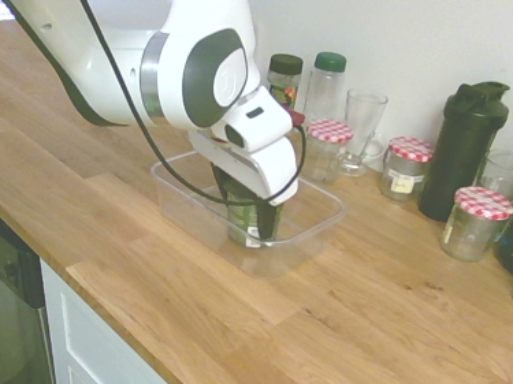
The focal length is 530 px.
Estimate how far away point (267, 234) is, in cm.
74.2
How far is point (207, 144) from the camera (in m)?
0.714
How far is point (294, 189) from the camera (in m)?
0.638
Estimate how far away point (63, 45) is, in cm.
48.9
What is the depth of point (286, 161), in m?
0.612
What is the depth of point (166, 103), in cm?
50.5
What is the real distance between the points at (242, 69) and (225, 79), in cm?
3.6
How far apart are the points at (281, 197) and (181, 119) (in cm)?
17.1
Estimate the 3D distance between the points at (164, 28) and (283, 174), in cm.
20.6
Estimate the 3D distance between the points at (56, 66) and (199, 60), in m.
0.144
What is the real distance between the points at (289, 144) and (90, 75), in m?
0.228
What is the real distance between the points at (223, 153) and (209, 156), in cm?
4.5
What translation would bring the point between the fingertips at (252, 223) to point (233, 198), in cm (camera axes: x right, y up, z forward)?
-2.8, 3.6, 0.3
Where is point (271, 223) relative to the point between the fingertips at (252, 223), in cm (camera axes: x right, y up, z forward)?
2.3, -0.4, -4.7
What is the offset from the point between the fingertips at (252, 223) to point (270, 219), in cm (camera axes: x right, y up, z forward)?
2.1, 0.1, -5.5
